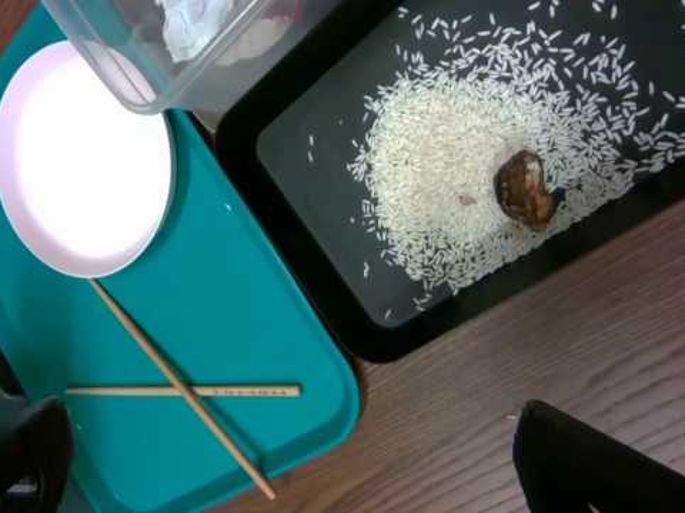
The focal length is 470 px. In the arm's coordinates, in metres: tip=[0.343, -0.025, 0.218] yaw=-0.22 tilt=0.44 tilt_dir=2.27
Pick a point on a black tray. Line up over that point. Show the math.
Black tray: at (378, 342)
Going straight down, the gripper lands at: (413, 255)
Offset right in the picture ≈ -0.019 m
Offset up in the picture ≈ -0.060 m
Picture right, in the arm's axes = (cos(yaw), sin(yaw)) = (cos(-0.22), sin(-0.22)) = (0.976, -0.218)
Picture up, in the arm's axes = (-sin(yaw), cos(yaw)) = (0.218, 0.976)
Move = offset right * picture right + offset up * picture up = -0.019 * (0.976, -0.218) + (-0.060) * (0.218, 0.976) = (-0.032, -0.054) m
New position = tip + move = (0.343, -0.025) + (-0.032, -0.054) = (0.311, -0.079) m
Length of the move = sqrt((-0.032)^2 + (-0.054)^2) = 0.063 m
Lined up already (within 0.02 m)? 0.063 >= 0.02, so no
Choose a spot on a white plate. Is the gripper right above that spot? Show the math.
White plate: at (84, 164)
Going straight down, the gripper lands at: (413, 255)
Offset right in the picture ≈ -0.271 m
Offset up in the picture ≈ 0.058 m
Picture right, in the arm's axes = (cos(yaw), sin(yaw)) = (cos(-0.22), sin(-0.22)) = (0.976, -0.218)
Picture up, in the arm's axes = (-sin(yaw), cos(yaw)) = (0.218, 0.976)
Move = offset right * picture right + offset up * picture up = -0.271 * (0.976, -0.218) + 0.058 * (0.218, 0.976) = (-0.252, 0.116) m
New position = tip + move = (0.343, -0.025) + (-0.252, 0.116) = (0.091, 0.091) m
Length of the move = sqrt((-0.252)^2 + 0.116^2) = 0.277 m
Lined up (within 0.02 m)? 0.277 >= 0.02, so no
